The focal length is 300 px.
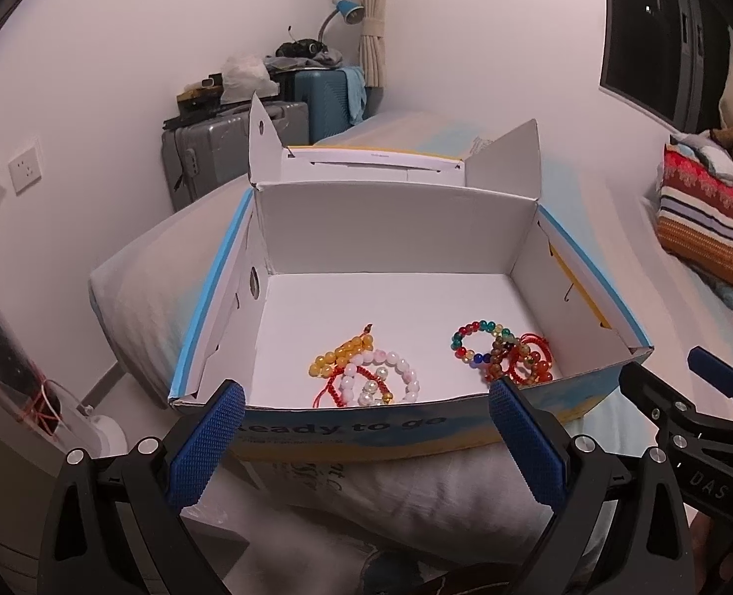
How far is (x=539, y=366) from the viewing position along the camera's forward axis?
27.0cm

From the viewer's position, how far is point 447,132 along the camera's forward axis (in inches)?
40.30

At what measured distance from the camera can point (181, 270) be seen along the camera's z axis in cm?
35.7

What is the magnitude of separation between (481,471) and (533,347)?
0.520 ft

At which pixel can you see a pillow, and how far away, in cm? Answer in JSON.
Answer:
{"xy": [417, 499], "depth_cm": 21.1}

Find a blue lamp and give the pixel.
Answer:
(347, 11)

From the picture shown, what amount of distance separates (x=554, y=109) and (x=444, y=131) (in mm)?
518

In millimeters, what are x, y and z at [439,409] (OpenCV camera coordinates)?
(37, 57, 144)

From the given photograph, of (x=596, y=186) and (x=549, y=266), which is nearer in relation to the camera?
(x=549, y=266)

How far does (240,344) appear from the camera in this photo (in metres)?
0.236

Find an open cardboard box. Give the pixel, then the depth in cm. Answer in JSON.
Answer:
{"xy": [393, 233], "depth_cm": 33.8}

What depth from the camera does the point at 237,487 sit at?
0.608 m

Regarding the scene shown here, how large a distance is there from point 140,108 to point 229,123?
32.3 cm

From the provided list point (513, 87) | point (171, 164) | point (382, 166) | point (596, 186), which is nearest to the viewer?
point (382, 166)

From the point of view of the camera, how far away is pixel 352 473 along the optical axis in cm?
22.9

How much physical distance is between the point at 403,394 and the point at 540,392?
0.131 meters

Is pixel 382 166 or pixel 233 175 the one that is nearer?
pixel 382 166

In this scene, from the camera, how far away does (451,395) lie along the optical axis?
0.260 metres

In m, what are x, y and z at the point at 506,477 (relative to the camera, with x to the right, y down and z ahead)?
(0.120, 0.154, 0.206)

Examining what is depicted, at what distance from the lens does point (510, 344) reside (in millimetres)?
281
